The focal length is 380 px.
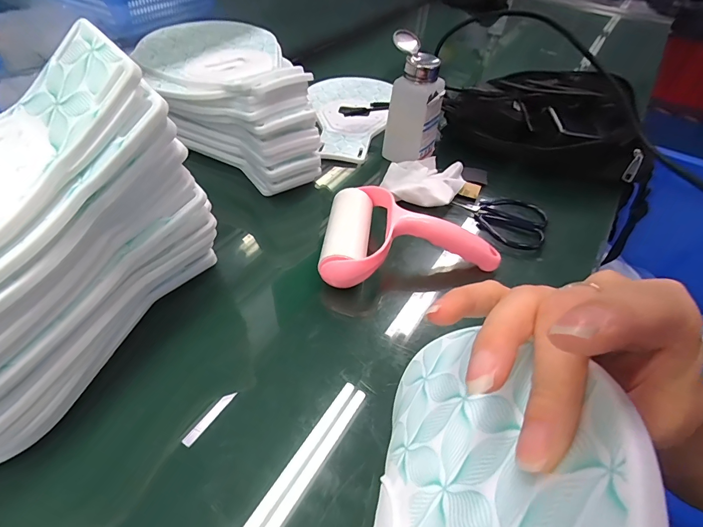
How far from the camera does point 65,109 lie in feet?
0.702

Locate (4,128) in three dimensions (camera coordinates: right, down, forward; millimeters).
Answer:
(-207, -80, 226)

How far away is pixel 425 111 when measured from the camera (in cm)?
44.4

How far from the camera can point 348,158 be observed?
0.507m

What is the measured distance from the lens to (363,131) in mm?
555

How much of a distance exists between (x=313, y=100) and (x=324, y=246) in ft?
1.197

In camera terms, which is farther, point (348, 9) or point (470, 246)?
point (348, 9)

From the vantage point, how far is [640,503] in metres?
0.081

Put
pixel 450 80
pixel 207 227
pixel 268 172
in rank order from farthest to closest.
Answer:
pixel 450 80
pixel 268 172
pixel 207 227

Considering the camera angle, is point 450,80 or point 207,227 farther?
point 450,80

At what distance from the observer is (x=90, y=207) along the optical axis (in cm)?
22.4

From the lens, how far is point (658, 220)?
743 millimetres

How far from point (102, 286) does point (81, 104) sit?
0.379ft

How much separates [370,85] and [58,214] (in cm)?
56.5

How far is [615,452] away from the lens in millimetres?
93

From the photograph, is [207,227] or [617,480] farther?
[207,227]

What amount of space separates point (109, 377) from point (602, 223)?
589 millimetres

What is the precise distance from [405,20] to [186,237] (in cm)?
136.2

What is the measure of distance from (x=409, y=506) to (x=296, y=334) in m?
0.197

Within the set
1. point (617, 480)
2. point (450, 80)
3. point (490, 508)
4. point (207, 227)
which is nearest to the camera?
point (617, 480)

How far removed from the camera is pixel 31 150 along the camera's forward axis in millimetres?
212

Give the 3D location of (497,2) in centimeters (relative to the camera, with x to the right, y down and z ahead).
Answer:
(40.9, -73.5, 106.5)

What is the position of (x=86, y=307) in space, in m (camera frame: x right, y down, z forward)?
(-0.175, 0.029, 0.250)
